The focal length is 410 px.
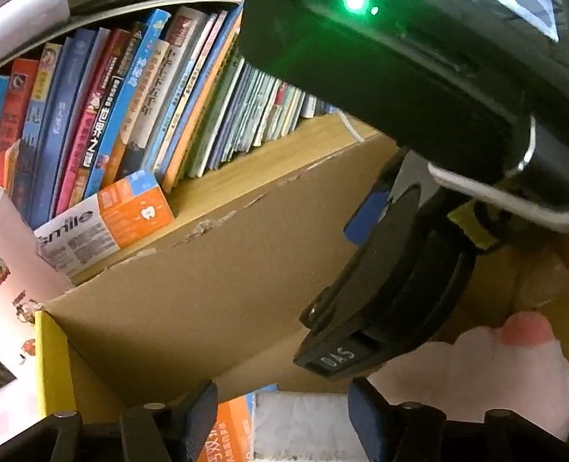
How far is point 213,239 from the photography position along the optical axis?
21.5cm

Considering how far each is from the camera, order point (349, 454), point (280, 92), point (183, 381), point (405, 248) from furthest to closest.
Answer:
point (280, 92)
point (183, 381)
point (349, 454)
point (405, 248)

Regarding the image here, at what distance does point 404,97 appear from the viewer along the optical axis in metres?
0.061

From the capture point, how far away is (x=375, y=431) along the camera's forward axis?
0.099 m

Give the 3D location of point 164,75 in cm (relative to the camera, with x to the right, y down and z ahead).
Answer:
(-11.1, -14.9, 35.3)

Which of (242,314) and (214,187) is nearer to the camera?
(242,314)

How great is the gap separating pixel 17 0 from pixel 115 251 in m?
0.232

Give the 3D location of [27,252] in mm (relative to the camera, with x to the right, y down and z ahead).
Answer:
(-166, 9, 227)

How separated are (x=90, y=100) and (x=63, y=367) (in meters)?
0.253

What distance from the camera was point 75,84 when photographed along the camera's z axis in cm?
31.8

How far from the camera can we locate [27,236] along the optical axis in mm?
233

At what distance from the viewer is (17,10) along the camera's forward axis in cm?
19.4

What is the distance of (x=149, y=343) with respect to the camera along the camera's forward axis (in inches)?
8.78

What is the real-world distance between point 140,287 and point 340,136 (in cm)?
28.3

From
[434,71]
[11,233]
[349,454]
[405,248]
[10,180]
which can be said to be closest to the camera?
[434,71]

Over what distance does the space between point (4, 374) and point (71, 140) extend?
0.238m

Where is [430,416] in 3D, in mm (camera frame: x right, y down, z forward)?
(36, 44, 88)

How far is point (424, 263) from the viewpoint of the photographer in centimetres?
8.7

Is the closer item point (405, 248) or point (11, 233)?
point (405, 248)

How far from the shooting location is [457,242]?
0.275ft

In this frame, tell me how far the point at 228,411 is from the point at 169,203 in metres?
0.237

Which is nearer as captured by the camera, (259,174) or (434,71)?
(434,71)

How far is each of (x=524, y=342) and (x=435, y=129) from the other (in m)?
0.123
